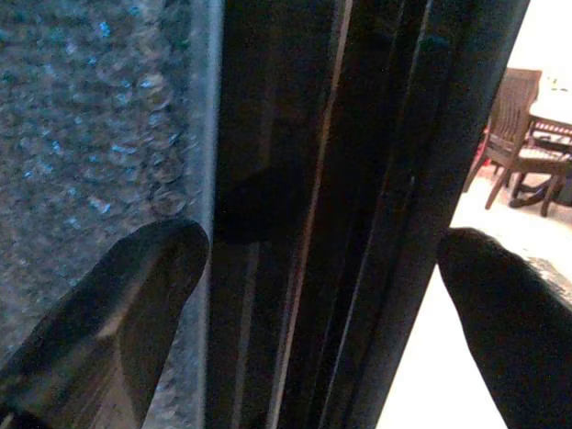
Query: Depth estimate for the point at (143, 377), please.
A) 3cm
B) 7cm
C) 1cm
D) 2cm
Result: B
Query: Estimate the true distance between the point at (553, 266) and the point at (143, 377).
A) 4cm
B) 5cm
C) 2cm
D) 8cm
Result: D
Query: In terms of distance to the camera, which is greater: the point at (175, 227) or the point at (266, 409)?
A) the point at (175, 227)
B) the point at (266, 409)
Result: B
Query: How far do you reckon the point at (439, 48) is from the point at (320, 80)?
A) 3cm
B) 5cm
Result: A
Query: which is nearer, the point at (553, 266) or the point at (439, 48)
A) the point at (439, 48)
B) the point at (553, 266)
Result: B
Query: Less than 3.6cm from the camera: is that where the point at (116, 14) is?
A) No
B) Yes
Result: A
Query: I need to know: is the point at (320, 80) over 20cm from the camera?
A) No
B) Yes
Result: A
